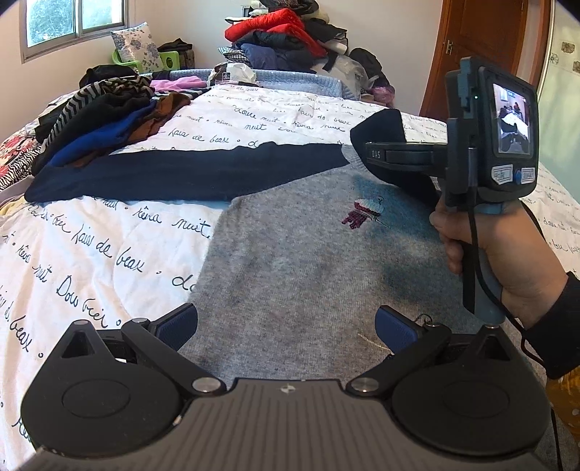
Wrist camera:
- Please determine whether the surface at <166, 154> is closer to the camera than the surface at <147, 426>.
- No.
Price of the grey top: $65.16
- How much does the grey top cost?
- The grey top costs $65.16.
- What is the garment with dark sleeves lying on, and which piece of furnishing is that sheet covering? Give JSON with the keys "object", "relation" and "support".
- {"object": "grey garment with dark sleeves", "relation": "on", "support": "white patterned sheet covering the bed"}
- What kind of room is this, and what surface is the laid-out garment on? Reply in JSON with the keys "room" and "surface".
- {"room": "bedroom", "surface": "bed with a white patterned sheet"}
- dist the surface at <247, 36> to the surface at <342, 65>, in centimeters? Tell me briefly.
- Somewhere around 72.1 centimetres.
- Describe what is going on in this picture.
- A grey top with dark sleeves is spread out on a bed, with piles of clothes around it. A hand on the right holds a black handheld device with a small screen, and two black gripper fingers show at the bottom. A window and a brown wooden door are in the background.
